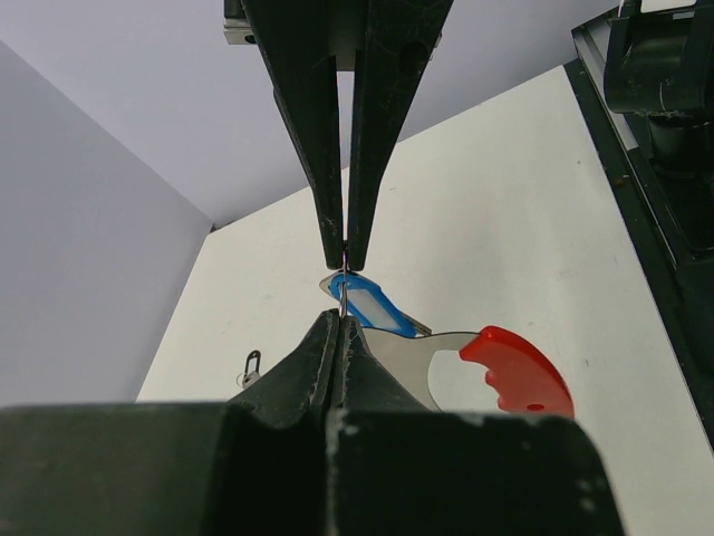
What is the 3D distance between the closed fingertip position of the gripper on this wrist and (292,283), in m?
0.486

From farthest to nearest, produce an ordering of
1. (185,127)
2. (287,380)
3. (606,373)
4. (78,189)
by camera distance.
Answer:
1. (185,127)
2. (78,189)
3. (606,373)
4. (287,380)

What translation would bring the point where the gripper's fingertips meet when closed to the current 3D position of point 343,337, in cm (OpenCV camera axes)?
(0.2, 0.0, -3.0)

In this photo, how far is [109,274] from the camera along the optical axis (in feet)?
2.368

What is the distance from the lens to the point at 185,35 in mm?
645

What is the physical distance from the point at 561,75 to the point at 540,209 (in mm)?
226

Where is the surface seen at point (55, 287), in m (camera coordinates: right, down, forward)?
(-0.444, 0.021, 0.644)

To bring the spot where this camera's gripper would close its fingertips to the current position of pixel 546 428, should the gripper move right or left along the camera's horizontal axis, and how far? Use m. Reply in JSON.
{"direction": "right", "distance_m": 0.019}

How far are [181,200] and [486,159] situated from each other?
626 mm

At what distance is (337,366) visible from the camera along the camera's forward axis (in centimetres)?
9.7

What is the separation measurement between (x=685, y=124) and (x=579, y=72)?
26.1cm

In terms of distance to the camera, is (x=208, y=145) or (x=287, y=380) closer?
(x=287, y=380)

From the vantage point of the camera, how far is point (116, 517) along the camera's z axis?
0.029 m

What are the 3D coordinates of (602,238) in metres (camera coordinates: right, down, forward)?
(0.223, -0.031, 0.390)

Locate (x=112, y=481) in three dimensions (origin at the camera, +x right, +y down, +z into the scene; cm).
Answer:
(-1.7, 1.5, 3.0)

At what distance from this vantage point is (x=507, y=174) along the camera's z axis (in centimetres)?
50.6

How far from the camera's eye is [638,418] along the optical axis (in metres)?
0.296

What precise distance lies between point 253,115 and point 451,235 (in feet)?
1.408

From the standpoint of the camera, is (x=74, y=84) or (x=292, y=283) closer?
(x=292, y=283)

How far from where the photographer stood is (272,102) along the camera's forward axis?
2.343 ft

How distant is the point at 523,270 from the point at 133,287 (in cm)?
63.8

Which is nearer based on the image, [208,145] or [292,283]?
[292,283]

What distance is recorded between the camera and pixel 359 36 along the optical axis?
115mm

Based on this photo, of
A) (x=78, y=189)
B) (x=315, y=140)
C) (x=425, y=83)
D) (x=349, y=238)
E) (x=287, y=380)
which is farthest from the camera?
(x=78, y=189)

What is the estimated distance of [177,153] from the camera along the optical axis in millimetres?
817

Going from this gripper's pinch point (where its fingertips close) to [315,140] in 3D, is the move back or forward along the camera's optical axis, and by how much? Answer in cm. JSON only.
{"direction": "back", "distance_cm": 2.2}

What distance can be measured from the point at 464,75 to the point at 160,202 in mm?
598
